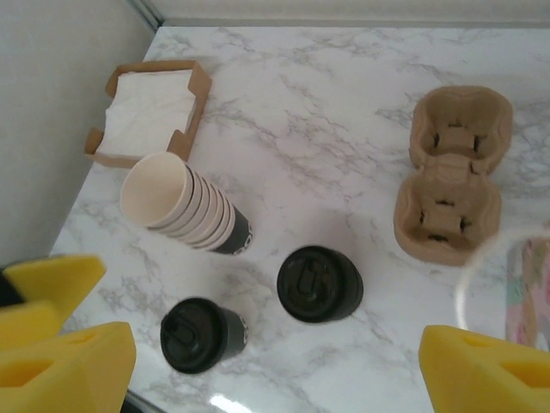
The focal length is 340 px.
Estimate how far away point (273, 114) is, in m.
0.60
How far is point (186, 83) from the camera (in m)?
0.64
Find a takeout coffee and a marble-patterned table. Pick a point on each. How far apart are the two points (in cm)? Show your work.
Takeout coffee: pixel (200, 335), depth ≈ 38.6 cm
Marble-patterned table: pixel (344, 77), depth ≈ 57.9 cm
Gap in the image plane ≈ 42.2 cm
Depth gap = 57.9 - 38.6 = 19.3 cm
Total distance = √(gap in the image plane² + depth gap²) = √(42.2² + 19.3²) = 46.4 cm
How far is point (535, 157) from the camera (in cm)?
44.1
